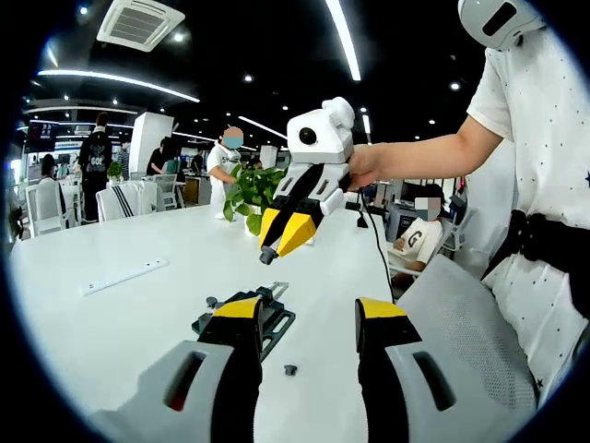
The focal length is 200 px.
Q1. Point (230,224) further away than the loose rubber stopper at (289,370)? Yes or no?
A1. yes

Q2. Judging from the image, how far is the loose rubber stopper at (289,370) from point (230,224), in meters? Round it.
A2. 0.80 meters

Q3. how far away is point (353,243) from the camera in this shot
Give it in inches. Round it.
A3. 35 inches

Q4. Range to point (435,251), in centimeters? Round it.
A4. 94 centimeters

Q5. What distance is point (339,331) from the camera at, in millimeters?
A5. 315 millimeters

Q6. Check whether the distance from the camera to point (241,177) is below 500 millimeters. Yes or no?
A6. no

